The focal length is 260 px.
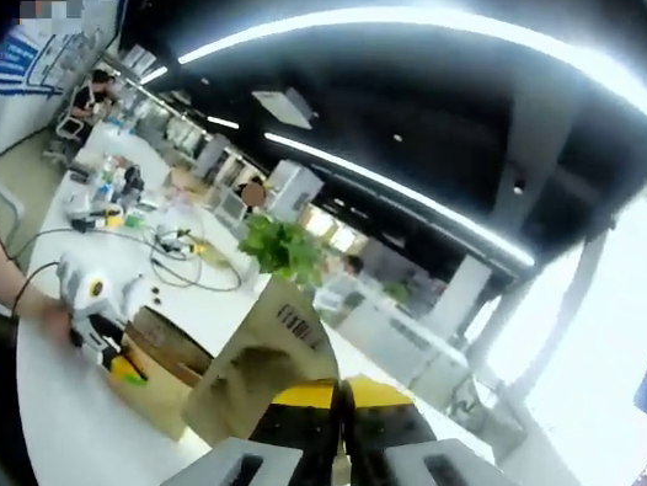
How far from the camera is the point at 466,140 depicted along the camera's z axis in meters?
2.454

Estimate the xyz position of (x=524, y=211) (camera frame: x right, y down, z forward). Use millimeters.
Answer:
(2598, -470, 2653)

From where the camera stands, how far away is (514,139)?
74.31 inches

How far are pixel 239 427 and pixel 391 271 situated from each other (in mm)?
5778

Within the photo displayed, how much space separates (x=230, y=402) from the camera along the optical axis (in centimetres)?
13.5

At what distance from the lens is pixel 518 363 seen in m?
2.125

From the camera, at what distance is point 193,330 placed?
544mm

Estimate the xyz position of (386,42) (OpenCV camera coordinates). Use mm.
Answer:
(556, -1910, 1877)

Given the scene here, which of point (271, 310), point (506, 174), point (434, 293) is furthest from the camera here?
point (434, 293)

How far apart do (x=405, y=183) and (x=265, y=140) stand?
360.4 centimetres

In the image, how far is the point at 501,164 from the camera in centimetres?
235.1

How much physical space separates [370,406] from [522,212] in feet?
12.233

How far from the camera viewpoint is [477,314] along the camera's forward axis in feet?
16.494

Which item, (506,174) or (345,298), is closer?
(506,174)

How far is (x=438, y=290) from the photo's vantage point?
537.1cm

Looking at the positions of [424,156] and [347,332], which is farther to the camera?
[424,156]

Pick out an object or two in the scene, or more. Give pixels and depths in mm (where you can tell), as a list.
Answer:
- brown mask box (170, 357): 240 mm
- green plant (281, 243): 974 mm
- table (84, 433)

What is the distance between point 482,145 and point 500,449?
9.211 ft
